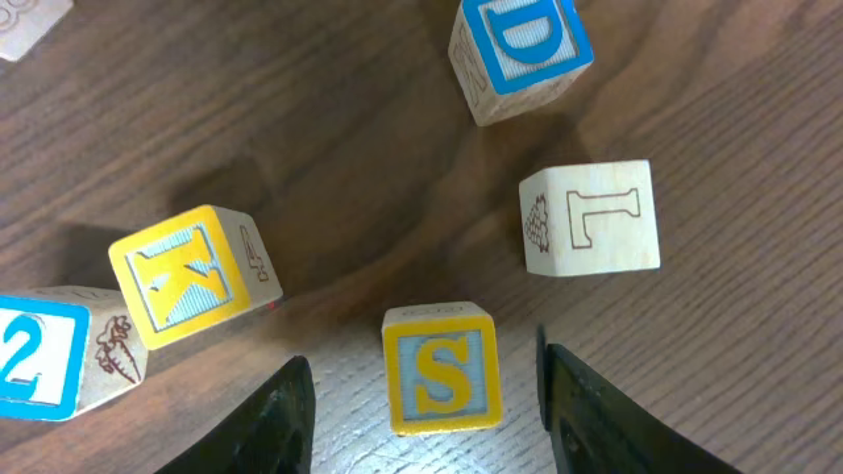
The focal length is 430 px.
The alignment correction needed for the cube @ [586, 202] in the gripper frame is 0.046 m right and 0.031 m up.
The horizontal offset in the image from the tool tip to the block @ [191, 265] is 0.059 m left.
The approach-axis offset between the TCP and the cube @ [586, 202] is 0.039 m.
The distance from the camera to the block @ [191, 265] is 0.112 m.
